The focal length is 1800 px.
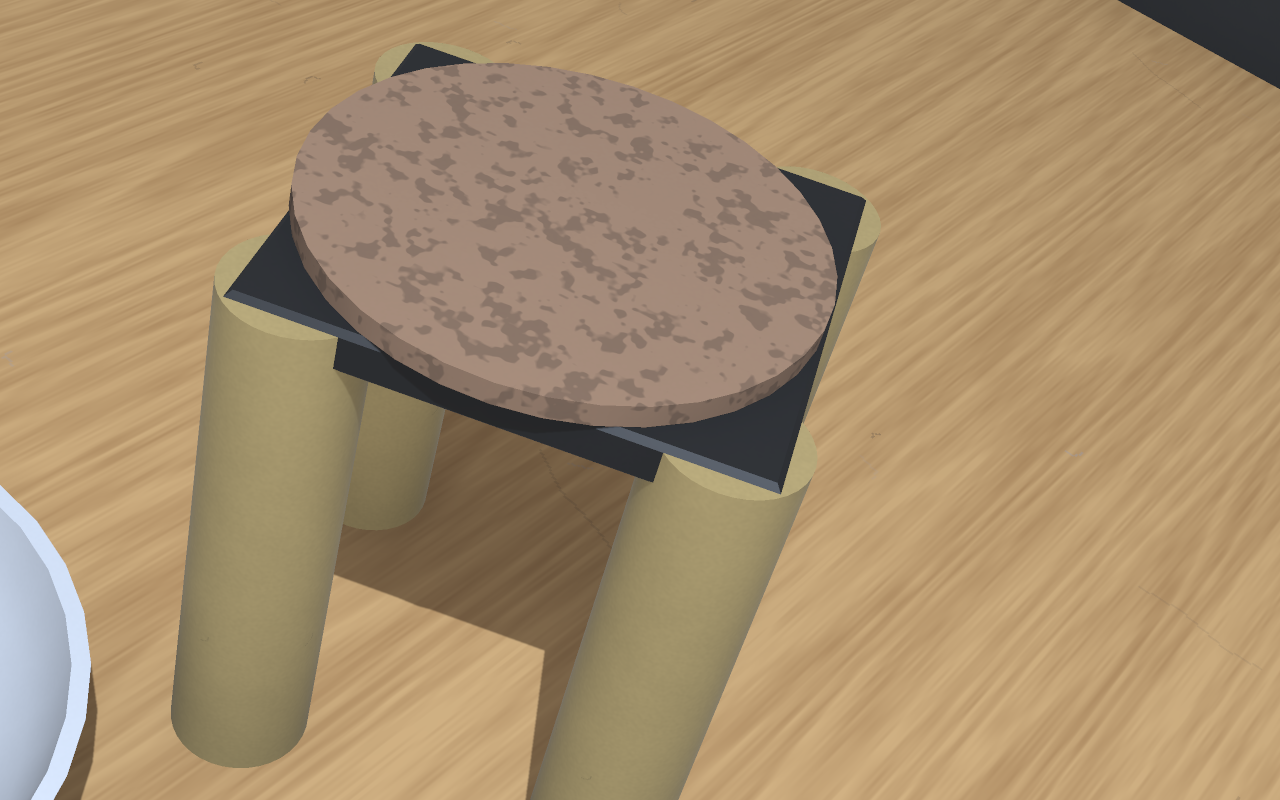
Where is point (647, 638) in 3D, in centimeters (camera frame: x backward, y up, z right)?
(-27.2, -3.6, 0.1)

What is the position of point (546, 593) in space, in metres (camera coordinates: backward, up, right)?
(-0.367, -0.039, -0.019)

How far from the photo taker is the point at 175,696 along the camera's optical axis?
31.7cm

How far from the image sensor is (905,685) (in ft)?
1.22

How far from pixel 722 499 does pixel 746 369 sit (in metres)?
0.02

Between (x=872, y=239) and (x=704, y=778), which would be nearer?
(x=872, y=239)

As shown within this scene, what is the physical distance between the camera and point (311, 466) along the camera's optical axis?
0.892 ft

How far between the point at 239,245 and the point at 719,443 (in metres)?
0.08

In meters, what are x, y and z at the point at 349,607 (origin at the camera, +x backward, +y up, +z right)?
(-0.352, -0.041, -0.057)

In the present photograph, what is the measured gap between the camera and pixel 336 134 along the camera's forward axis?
284 mm

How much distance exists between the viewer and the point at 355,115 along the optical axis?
0.948 ft

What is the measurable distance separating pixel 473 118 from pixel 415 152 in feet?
0.05

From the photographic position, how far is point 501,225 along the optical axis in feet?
0.91

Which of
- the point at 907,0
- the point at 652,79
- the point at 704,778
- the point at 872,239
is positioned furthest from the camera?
the point at 907,0

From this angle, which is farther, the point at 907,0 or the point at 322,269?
the point at 907,0

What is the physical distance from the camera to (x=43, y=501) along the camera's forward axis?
354 millimetres

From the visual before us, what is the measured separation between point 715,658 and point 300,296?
3.27 inches

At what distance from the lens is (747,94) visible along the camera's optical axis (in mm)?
532

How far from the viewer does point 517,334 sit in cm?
25.8

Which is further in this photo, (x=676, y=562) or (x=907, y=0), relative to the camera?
(x=907, y=0)

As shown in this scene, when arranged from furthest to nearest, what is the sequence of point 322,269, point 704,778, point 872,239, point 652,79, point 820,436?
point 652,79
point 820,436
point 704,778
point 872,239
point 322,269

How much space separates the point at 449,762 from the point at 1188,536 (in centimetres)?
19.5

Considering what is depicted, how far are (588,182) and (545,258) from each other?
0.02 metres
